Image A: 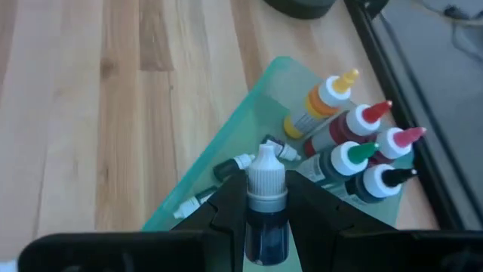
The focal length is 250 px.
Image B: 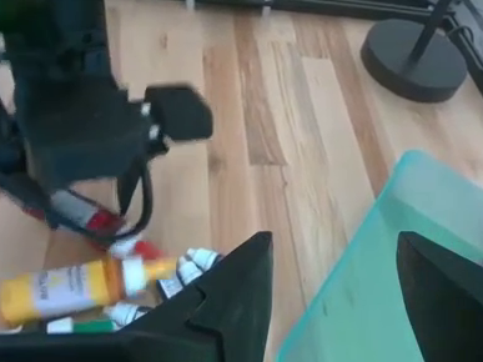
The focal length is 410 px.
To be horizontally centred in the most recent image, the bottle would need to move right.
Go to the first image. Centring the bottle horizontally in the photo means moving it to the left.
